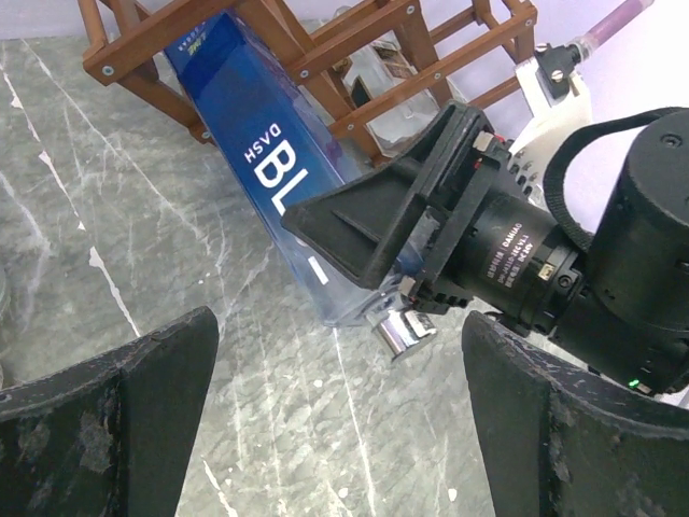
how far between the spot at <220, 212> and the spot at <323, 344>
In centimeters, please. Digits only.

17.3

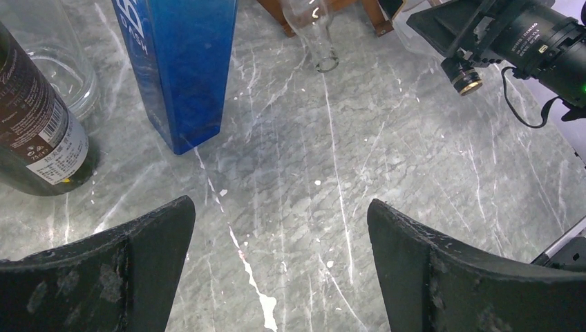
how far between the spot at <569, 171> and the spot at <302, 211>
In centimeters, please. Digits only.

49.0

